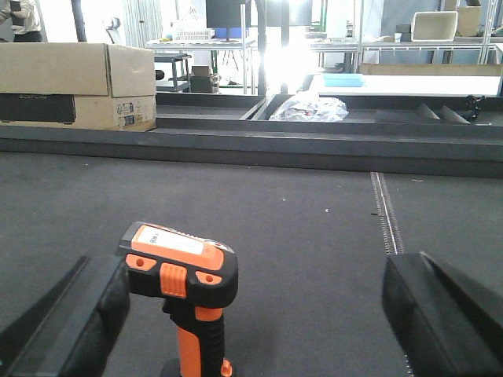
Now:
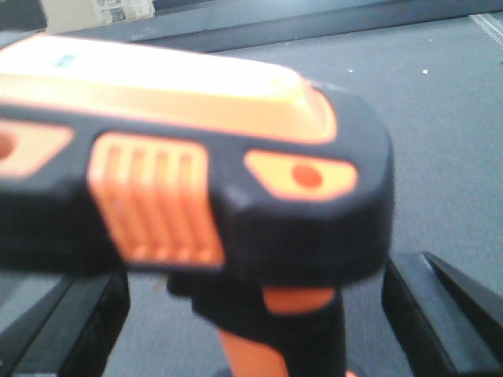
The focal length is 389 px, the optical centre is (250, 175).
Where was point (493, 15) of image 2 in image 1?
[384, 175]
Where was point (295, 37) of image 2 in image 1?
[256, 163]
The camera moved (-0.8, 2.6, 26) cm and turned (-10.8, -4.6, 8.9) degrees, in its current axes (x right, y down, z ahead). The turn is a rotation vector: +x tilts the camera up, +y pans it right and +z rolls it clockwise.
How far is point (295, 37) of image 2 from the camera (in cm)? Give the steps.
Same point in image 1: (256, 163)
Lens distortion: small
Corrected for the turn = (256, 163) rotated by (10.8, 4.6, -8.9) degrees = (280, 85)
Shift in y = 85 - 37 = 48 px
Pixels from centre = 85 - 175 = -90 px
Depth = (focal length * move down - pixels from centre * move ahead) / shift = (389 * 2.6 - (-90) * 26) / 48 = (1011.4 - (-2340)) / 48 = 3351.4 / 48 = 69.8 cm
